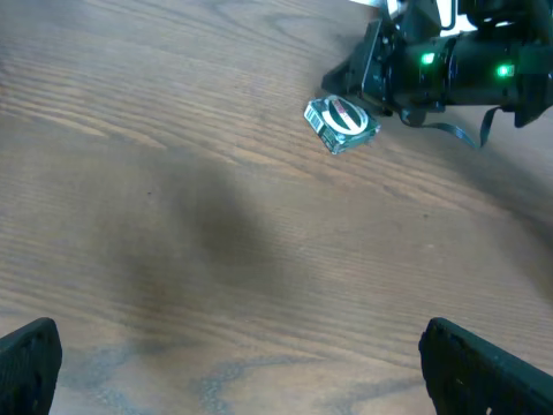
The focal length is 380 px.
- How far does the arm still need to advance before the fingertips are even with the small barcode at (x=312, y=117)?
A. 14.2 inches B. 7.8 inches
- A
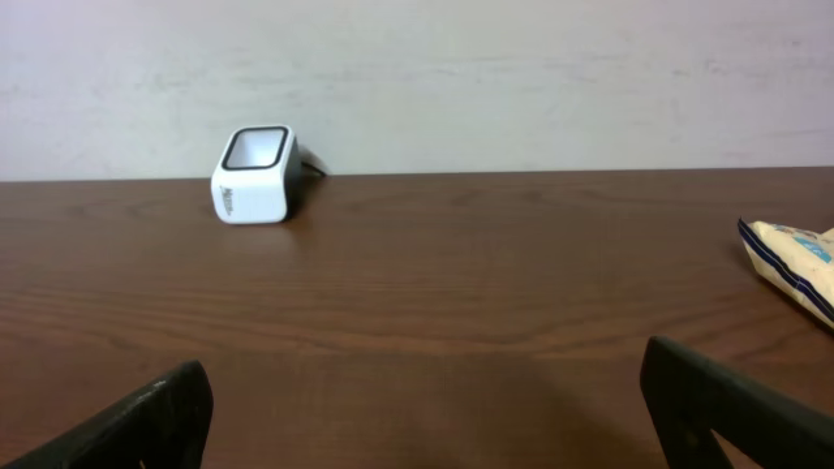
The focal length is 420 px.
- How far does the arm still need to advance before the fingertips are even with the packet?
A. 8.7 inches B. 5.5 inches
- A
